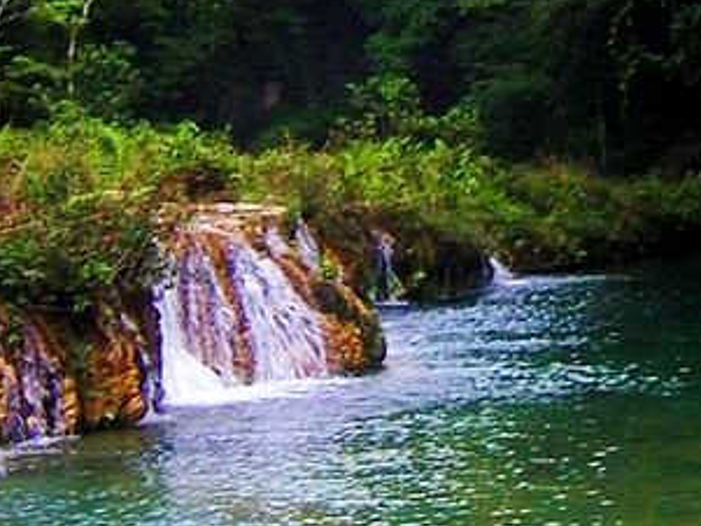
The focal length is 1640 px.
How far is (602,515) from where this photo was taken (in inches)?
410

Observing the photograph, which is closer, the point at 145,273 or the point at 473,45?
the point at 145,273

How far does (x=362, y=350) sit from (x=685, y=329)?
14.9ft

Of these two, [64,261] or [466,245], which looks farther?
[466,245]

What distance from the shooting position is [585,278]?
29659 millimetres

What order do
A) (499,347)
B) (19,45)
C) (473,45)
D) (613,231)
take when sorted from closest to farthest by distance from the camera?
1. (499,347)
2. (613,231)
3. (19,45)
4. (473,45)

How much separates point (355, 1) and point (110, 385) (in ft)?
160

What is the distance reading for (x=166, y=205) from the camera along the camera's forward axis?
18147 millimetres

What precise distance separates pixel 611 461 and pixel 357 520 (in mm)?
2485

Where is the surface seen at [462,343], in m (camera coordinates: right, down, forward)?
(1.38, 0.99, 20.16)

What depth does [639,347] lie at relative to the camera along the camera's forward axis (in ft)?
61.7

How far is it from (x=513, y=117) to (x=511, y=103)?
59cm

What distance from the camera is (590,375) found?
16.7 m

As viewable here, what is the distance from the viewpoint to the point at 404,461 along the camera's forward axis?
12.5m

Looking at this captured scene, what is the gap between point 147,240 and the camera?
52.0ft

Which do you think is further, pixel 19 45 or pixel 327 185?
pixel 19 45

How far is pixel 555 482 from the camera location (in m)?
11.5

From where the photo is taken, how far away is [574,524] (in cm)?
1022

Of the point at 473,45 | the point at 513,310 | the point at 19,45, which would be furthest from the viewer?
the point at 473,45

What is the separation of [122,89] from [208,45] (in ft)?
46.0

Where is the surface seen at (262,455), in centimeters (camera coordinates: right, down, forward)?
(-71, 154, 1316)

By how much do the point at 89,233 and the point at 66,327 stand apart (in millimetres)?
896

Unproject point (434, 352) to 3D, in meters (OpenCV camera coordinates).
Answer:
(0.99, 1.06, 19.34)
